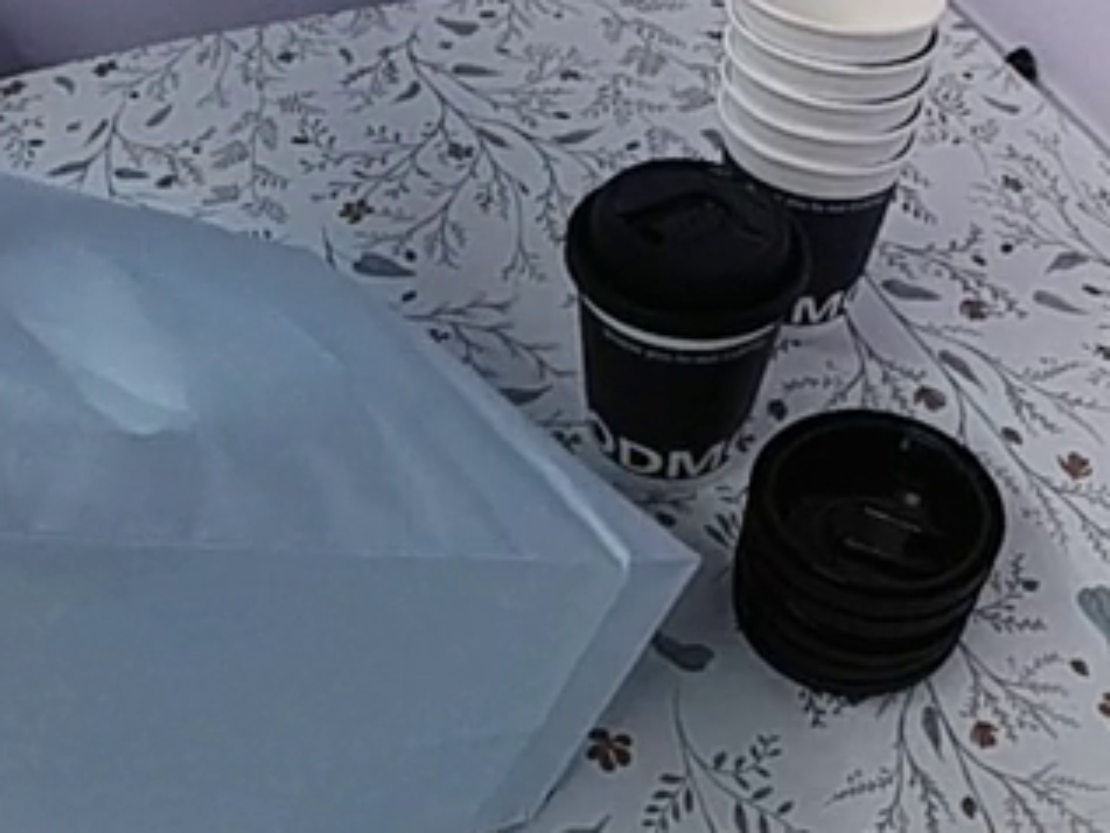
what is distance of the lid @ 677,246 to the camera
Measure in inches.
16.0 inches from the camera.
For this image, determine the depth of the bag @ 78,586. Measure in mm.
176 millimeters, roughly.
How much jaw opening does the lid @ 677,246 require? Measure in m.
About 0.083 meters, judging by the image.
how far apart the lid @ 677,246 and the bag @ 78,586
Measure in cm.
They're about 27.6 centimeters apart.
